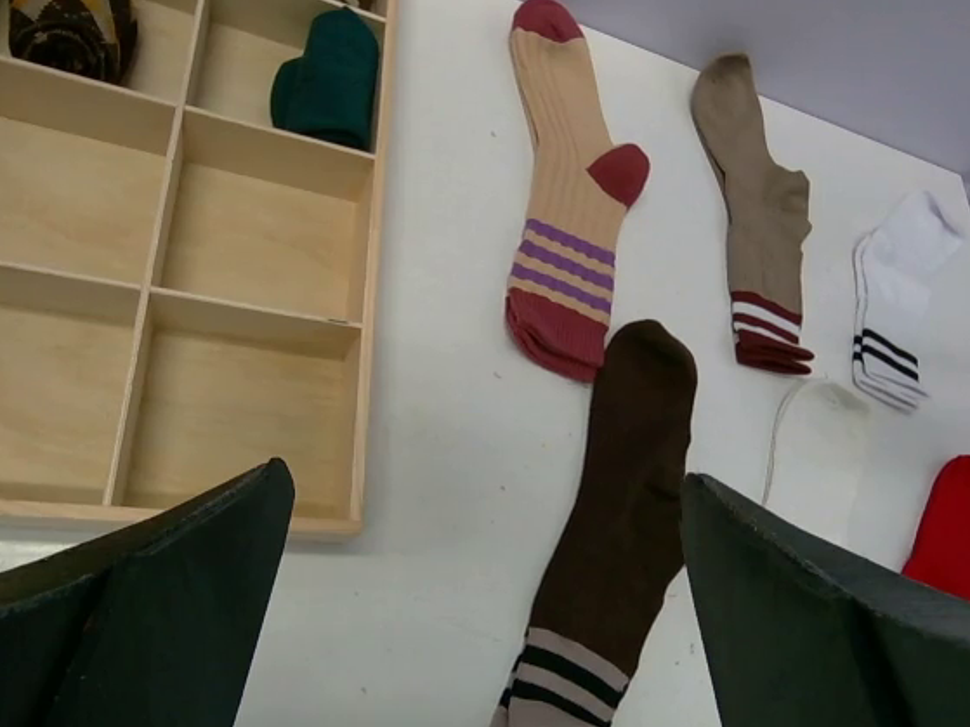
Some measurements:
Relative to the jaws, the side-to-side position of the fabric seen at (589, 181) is 6 cm to the right.
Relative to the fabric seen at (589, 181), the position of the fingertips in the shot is lower.
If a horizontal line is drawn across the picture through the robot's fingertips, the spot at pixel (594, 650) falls below it.
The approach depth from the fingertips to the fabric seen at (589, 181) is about 39 cm.
